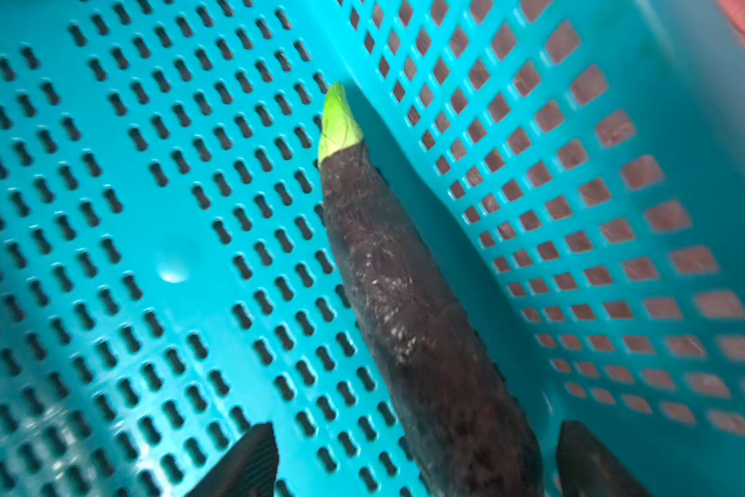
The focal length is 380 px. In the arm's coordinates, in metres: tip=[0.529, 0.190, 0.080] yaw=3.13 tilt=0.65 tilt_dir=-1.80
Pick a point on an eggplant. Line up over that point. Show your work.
Eggplant: at (473, 444)
Going straight down, the gripper lands at: (404, 416)
Offset right in the picture ≈ 0.020 m
Offset up in the picture ≈ -0.006 m
Picture right, in the arm's axes = (cos(yaw), sin(yaw)) = (cos(3.13), sin(3.13)) = (-1.000, 0.012)
Picture up, in the arm's axes = (-sin(yaw), cos(yaw)) = (-0.012, -1.000)
Move = offset right · picture right + offset up · picture up = 0.020 · (-1.000, 0.012) + (-0.006) · (-0.012, -1.000) = (-0.020, 0.006) m
Goal = tip + move = (0.529, 0.190) + (-0.020, 0.006) = (0.509, 0.196) m
Length of the move = √((-0.020)² + 0.006²) = 0.021 m
Already lined up (within 0.02 m)? 0.021 ≥ 0.02, so no
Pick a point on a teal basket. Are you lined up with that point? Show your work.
Teal basket: at (121, 313)
Going straight down, the gripper lands at: (404, 416)
Offset right in the picture ≈ -0.102 m
Offset up in the picture ≈ 0.030 m
Picture right, in the arm's axes = (cos(yaw), sin(yaw)) = (cos(3.13), sin(3.13)) = (-1.000, 0.012)
Picture up, in the arm's axes = (-sin(yaw), cos(yaw)) = (-0.012, -1.000)
Move = offset right · picture right + offset up · picture up = -0.102 · (-1.000, 0.012) + 0.030 · (-0.012, -1.000) = (0.102, -0.031) m
Goal = tip + move = (0.529, 0.190) + (0.102, -0.031) = (0.631, 0.159) m
Length of the move = √(0.102² + (-0.031)²) = 0.107 m
Lined up (within 0.02 m)? 0.107 ≥ 0.02, so no
